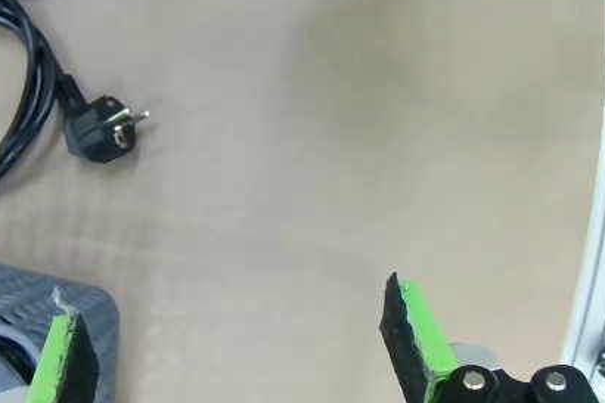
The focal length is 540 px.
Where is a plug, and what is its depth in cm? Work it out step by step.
Location: (99, 126)
Edge pixels: (78, 155), (106, 96)
Apparent size = √((106 - 78)² + (155 - 96)²) = 65 px
True size ≈ 3.8 cm
Distance = focal length × true size / apparent size = 540 × 3.8 / 65 = 31.6 cm
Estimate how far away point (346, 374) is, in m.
0.32
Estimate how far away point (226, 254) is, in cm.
32.7
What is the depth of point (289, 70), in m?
0.32
